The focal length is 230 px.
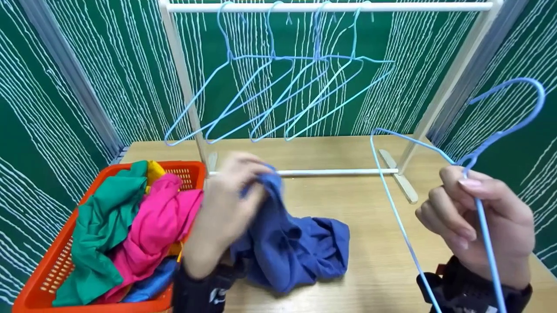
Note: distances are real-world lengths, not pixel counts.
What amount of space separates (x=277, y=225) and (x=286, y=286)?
0.157m

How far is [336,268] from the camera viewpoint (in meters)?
0.474

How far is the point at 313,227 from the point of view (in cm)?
52.2

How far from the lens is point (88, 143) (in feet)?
2.490

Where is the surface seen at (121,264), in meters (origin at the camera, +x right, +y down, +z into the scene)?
(-0.271, 0.196, 0.425)

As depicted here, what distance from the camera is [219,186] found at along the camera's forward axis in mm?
282

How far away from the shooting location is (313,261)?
1.561 ft

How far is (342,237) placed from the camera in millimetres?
495

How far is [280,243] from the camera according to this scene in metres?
0.491

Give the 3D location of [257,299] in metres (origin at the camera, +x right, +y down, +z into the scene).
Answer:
(-0.021, 0.286, 0.463)

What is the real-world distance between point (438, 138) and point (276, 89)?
25.96 inches

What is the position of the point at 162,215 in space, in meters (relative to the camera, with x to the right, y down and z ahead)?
(-0.199, 0.108, 0.433)

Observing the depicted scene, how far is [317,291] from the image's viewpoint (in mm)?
479

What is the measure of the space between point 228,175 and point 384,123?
76.6 centimetres

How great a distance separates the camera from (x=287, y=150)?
840 millimetres
